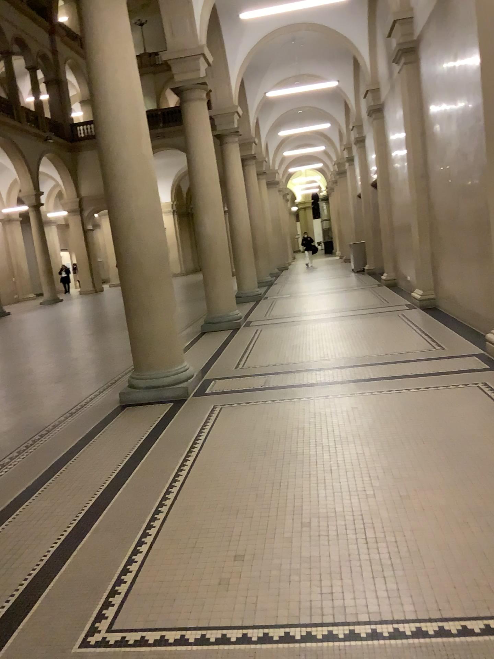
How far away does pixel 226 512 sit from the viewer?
3.00 metres

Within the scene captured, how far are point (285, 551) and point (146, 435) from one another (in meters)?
2.07

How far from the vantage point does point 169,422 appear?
15.2 feet

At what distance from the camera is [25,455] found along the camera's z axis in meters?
4.28

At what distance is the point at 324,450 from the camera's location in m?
3.68

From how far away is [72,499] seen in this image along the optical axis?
11.1 ft

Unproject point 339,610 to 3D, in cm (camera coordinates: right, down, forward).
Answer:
(36, 111, 212)

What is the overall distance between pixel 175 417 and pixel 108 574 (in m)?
2.23

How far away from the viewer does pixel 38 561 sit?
8.93 feet

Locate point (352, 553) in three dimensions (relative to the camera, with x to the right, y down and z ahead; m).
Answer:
(0.48, 1.04, 2.47)

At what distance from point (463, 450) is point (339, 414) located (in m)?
1.12

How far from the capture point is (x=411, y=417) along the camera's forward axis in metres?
4.10

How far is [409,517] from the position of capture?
2.71m

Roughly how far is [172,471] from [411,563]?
175 cm

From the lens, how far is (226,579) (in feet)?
7.83

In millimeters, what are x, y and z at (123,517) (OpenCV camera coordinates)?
(-686, 1094, 3072)

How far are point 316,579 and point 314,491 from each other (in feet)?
2.66
